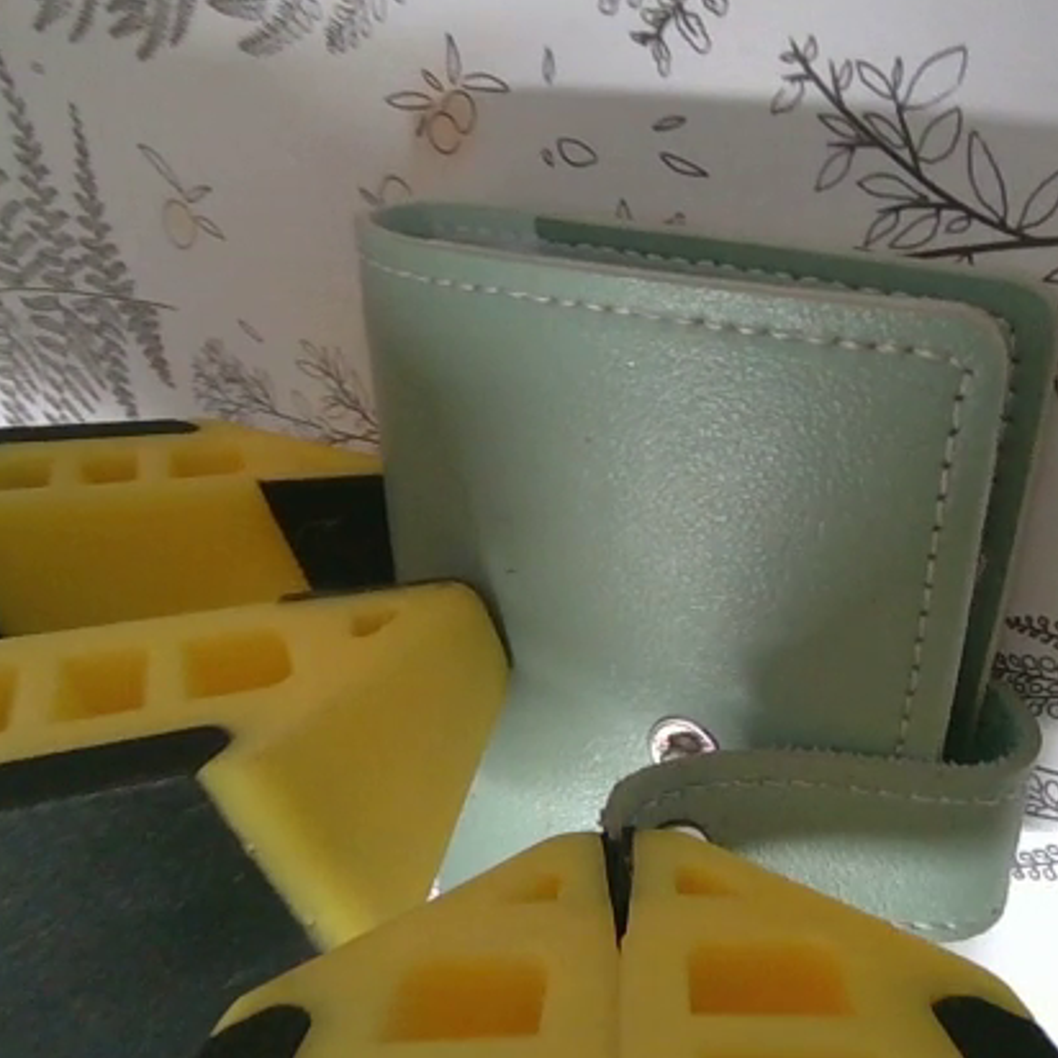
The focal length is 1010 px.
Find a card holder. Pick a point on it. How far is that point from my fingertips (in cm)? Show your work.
Where the fingertips would meet: pixel (618, 884), depth ≈ 9.3 cm
Card holder: pixel (720, 471), depth ≈ 9.2 cm
Ahead = object depth - fingertip depth = 9.2 - 9.3 = -0.1 cm
Right of the fingertips ≈ 0.9 cm
Down from the fingertips ≈ -3.8 cm
Total distance = sqrt(ahead^2 + right^2 + down^2) = sqrt((-0.1)^2 + 0.9^2 + (-3.8)^2) = 3.9 cm
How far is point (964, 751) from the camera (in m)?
0.103
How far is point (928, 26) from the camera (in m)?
0.087
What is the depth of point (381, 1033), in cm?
6.1
